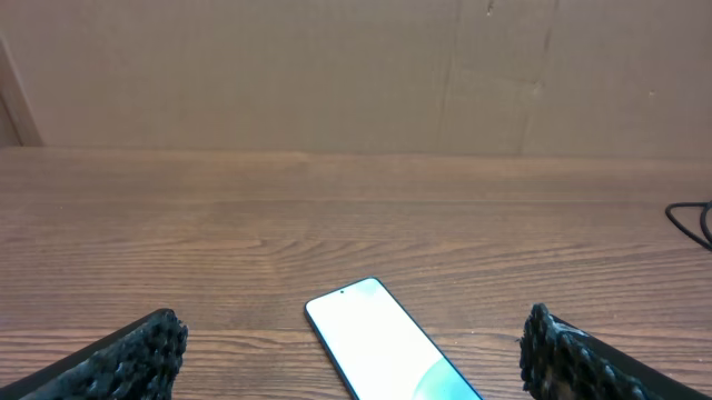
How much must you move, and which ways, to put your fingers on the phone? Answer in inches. 1.0 to the right, 5.9 down and 4.4 forward
